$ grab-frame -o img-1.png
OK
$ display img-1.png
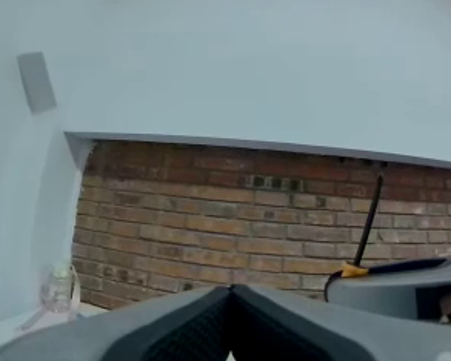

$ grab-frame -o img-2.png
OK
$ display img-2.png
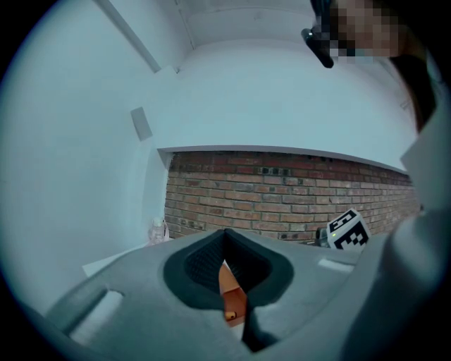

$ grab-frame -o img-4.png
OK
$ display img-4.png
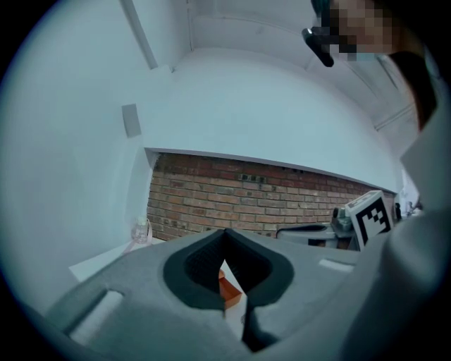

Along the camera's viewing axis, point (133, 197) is 23 in out.
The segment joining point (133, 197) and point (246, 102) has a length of 43 in.
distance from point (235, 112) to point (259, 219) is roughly 32 in
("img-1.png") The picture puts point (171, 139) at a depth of 31 in.
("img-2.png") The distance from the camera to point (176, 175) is 31 in.
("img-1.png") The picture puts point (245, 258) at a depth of 32 in.
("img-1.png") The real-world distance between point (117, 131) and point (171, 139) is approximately 8 in.
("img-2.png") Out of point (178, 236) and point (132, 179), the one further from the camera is point (178, 236).
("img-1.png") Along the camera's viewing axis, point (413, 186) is 32 in out.
